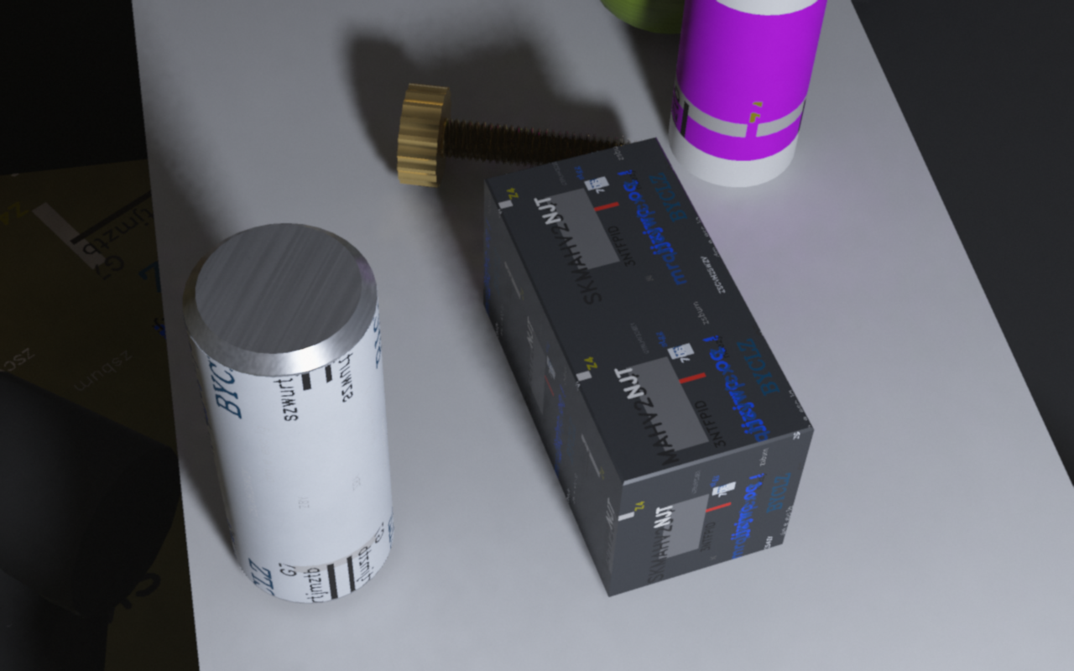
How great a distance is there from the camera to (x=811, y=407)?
0.621 meters

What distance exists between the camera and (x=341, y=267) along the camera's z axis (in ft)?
1.579

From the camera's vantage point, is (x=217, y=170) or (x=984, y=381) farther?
(x=217, y=170)

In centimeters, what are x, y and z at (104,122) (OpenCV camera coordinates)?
(-30.1, -14.9, 122.1)

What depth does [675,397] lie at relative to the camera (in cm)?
53.6

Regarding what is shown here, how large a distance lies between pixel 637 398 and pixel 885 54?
2.323 meters

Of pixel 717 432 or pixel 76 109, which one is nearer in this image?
pixel 717 432

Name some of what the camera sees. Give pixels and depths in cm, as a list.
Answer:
- bolt (471, 141): 66.4 cm
- can (294, 407): 47.6 cm

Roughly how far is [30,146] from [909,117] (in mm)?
1724

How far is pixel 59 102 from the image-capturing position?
120.0cm

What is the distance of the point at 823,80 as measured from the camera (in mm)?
720

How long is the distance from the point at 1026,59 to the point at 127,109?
6.182 ft

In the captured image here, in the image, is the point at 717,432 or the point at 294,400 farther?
the point at 717,432

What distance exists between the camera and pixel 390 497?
55.9 centimetres

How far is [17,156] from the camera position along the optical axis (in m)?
1.232

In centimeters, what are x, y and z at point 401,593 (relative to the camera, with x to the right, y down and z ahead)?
(-4.4, 8.4, 57.2)

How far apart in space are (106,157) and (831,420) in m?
0.769

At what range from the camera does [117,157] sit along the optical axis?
1251 millimetres
